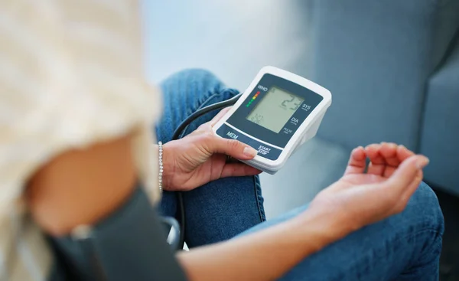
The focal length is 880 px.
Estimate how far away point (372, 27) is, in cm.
134.2
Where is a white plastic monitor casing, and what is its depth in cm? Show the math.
Pixel: (300, 132)
Opposite edges: (249, 165), (312, 82)
Apparent size = √((312 − 249)² + (165 − 82)²) = 104 px
Actual size ≈ 13.1 cm
Depth = focal length × actual size ÷ apparent size = 880 × 13.1 ÷ 104 = 110.8 cm
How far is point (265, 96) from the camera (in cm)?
114.4
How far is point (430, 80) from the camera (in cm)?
131.2
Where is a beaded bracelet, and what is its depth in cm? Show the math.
Pixel: (160, 165)
Opposite edges: (160, 142), (161, 191)
Apparent size = √((161 − 160)² + (191 − 142)²) = 49 px
Actual size ≈ 5.9 cm
Depth = focal length × actual size ÷ apparent size = 880 × 5.9 ÷ 49 = 106.0 cm
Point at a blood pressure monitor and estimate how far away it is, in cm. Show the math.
Pixel: (275, 115)
Opposite edges: (242, 142), (318, 85)
Apparent size = √((318 − 242)² + (142 − 85)²) = 95 px
Actual size ≈ 12.2 cm
Depth = focal length × actual size ÷ apparent size = 880 × 12.2 ÷ 95 = 113.0 cm
